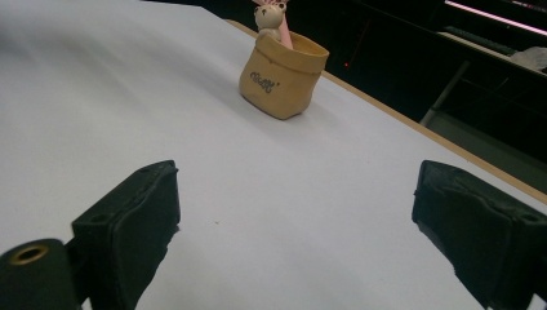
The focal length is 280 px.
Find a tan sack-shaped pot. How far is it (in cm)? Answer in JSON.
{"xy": [281, 71], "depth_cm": 28.2}
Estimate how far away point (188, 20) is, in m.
0.518
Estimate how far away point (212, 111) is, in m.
0.285
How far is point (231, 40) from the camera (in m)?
0.495
